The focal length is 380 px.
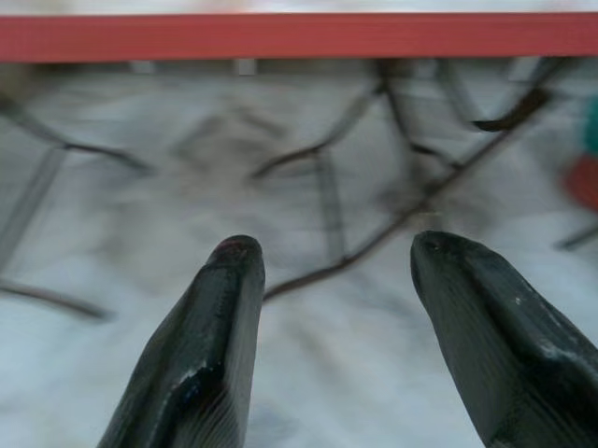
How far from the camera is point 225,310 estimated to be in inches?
2.50

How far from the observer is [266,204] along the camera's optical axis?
37.15 inches

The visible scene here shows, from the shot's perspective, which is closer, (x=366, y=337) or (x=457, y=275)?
(x=457, y=275)

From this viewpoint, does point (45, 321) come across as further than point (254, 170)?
No

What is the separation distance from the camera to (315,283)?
32.82 inches

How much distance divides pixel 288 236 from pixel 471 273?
32.12 inches

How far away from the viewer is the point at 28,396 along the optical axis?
2.451ft

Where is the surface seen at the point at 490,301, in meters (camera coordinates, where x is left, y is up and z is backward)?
(-0.033, -0.014, -0.065)

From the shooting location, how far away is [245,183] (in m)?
0.994

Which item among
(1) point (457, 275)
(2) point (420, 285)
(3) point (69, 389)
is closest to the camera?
(1) point (457, 275)

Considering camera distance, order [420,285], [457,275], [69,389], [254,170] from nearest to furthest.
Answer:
[457,275] < [420,285] < [69,389] < [254,170]

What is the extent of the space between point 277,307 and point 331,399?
0.690 ft

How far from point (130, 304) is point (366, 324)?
1.661ft

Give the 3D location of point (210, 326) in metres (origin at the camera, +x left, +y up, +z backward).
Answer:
(0.014, -0.017, -0.060)

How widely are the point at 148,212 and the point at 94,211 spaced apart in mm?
137

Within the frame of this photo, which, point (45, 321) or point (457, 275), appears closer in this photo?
point (457, 275)

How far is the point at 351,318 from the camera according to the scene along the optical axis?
0.804 meters

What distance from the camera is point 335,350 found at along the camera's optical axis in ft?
2.545

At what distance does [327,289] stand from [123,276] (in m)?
0.452

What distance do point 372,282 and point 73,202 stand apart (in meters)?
0.773

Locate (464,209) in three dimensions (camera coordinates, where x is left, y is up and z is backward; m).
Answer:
(-0.405, 0.028, -0.922)

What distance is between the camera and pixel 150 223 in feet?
2.980

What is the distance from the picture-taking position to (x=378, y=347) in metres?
0.780
